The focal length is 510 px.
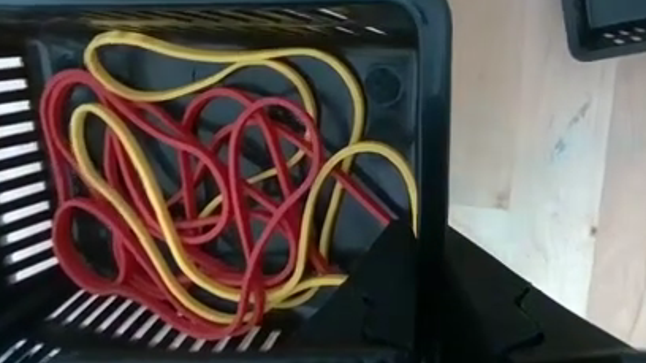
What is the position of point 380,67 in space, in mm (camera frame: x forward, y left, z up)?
(145, -17, 33)

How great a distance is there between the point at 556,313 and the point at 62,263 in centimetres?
17.4

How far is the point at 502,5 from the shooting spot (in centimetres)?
26.0

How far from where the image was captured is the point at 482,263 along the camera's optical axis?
3.22 inches

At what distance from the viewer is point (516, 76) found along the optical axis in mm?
265

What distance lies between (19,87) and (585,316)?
29.1 cm

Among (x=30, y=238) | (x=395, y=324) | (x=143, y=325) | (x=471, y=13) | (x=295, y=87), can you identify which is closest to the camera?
(x=395, y=324)

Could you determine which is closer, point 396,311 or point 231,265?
point 396,311

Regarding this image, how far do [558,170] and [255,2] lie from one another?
0.23 metres

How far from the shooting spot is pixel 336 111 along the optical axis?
15.3cm

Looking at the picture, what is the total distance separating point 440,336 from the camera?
8.9 centimetres

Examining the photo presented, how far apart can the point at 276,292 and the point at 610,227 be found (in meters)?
0.20

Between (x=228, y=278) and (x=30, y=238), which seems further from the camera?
(x=30, y=238)

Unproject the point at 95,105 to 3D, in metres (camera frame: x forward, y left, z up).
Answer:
(0.172, 0.073, 0.025)

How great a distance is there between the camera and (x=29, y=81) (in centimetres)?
19.6

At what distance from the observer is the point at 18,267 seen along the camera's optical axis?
19.6 centimetres

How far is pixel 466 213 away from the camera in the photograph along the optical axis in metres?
0.29

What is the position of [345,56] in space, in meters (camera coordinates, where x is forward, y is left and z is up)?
(0.147, -0.007, 0.036)

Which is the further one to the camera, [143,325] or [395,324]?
[143,325]

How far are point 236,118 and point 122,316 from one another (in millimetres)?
81

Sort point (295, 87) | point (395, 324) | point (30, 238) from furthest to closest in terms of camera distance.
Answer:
point (30, 238)
point (295, 87)
point (395, 324)

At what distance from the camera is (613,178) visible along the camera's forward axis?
25.8 centimetres
